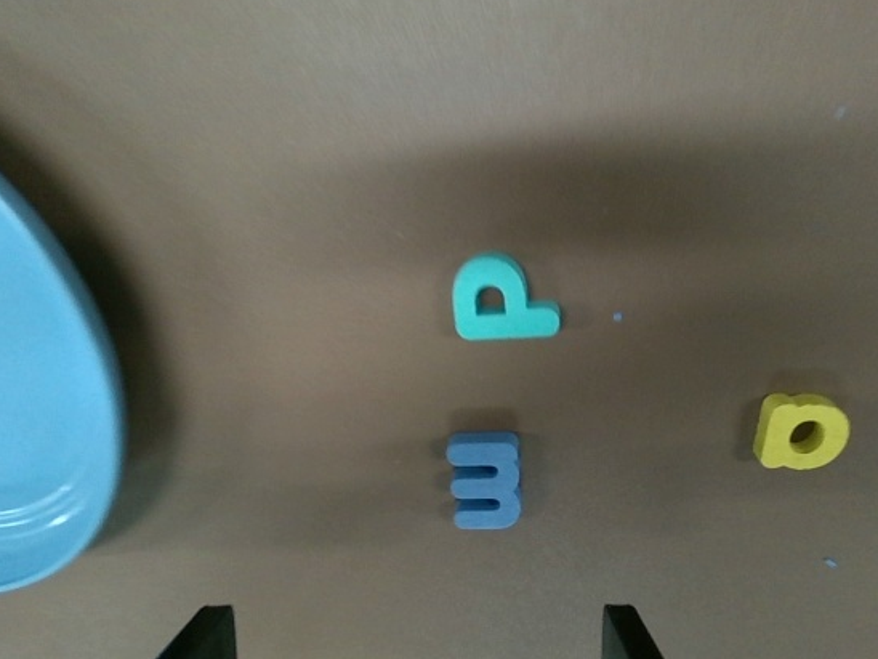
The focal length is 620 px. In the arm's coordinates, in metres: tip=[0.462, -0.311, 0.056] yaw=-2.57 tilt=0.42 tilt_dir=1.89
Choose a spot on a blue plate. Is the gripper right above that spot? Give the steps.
Blue plate: at (32, 409)
Spot straight below the gripper: (449, 476)
Error right in the picture ≈ -0.147 m
Error up in the picture ≈ 0.025 m
Picture right, in the arm's axes = (cos(yaw), sin(yaw)) = (cos(-2.57), sin(-2.57)) = (-0.841, -0.541)
Picture up, in the arm's axes = (-sin(yaw), cos(yaw)) = (0.541, -0.841)
Move = error right × picture right + error up × picture up = -0.147 × (-0.841, -0.541) + 0.025 × (0.541, -0.841) = (0.137, 0.059) m
Goal = tip + move = (0.462, -0.311) + (0.137, 0.059) = (0.599, -0.252) m
Length of the move = √(0.137² + 0.059²) = 0.149 m
Lined up (within 0.02 m)? 0.149 ≥ 0.02, so no
